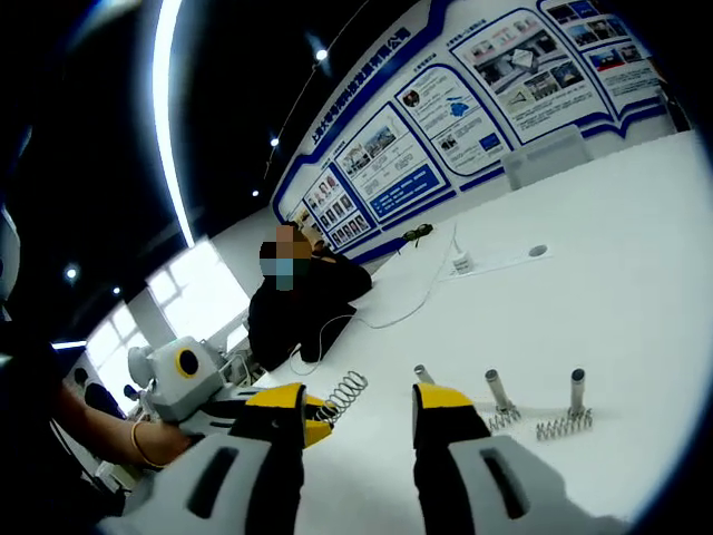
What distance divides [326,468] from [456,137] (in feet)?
7.611

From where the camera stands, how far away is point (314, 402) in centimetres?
15.9

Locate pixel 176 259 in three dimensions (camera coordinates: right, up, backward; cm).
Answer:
(-366.4, 32.4, -359.9)

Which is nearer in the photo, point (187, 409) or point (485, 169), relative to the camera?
point (187, 409)

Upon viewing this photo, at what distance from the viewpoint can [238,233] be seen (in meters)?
4.464

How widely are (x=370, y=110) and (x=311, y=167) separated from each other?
4.722ft

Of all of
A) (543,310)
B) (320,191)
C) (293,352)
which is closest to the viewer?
(543,310)

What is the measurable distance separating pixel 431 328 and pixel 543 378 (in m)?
0.232

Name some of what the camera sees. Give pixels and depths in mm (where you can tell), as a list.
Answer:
- pins (495, 391): 159 mm
- held spring (340, 396)

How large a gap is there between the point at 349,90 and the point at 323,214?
2076 mm

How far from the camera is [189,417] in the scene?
0.130 m

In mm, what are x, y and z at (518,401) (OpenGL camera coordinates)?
(152, -122, -164)

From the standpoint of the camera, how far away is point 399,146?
7.150 feet

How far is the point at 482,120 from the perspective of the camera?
147.2 centimetres

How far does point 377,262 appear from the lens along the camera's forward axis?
363.6 centimetres

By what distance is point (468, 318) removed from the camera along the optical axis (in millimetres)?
343

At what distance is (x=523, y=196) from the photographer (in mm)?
662

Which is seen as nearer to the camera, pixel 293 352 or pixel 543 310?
pixel 543 310
